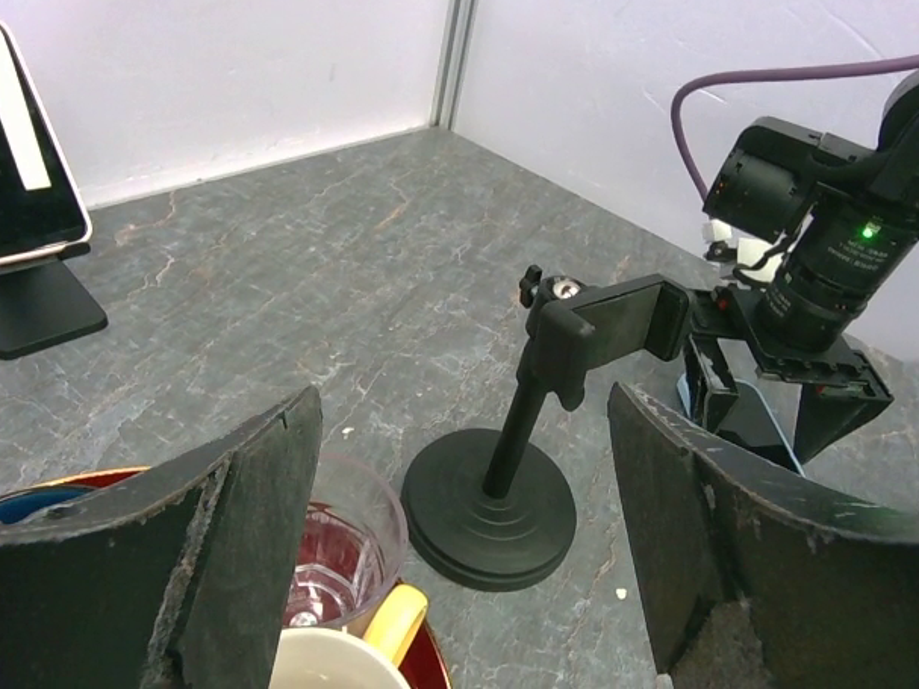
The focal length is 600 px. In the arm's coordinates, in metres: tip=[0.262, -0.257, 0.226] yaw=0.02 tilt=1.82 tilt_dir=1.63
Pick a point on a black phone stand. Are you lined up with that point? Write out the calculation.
Black phone stand: at (35, 306)
Going straight down, the gripper lands at: (414, 633)
Gap right in the picture ≈ -0.288 m
Gap up in the picture ≈ 0.246 m
Picture right, in the arm's axes = (cos(yaw), sin(yaw)) = (cos(0.02), sin(0.02)) = (1.000, 0.020)
Picture up, in the arm's axes = (-sin(yaw), cos(yaw)) = (-0.020, 1.000)
Move = gap right · picture right + gap up · picture up = -0.288 · (1.000, 0.020) + 0.246 · (-0.020, 1.000) = (-0.293, 0.240) m
Goal = tip + move = (0.262, -0.257) + (-0.293, 0.240) = (-0.031, -0.017) m
Distance to move = √((-0.293)² + 0.240²) = 0.379 m
Lined up (within 0.02 m)? 0.379 ≥ 0.02, so no
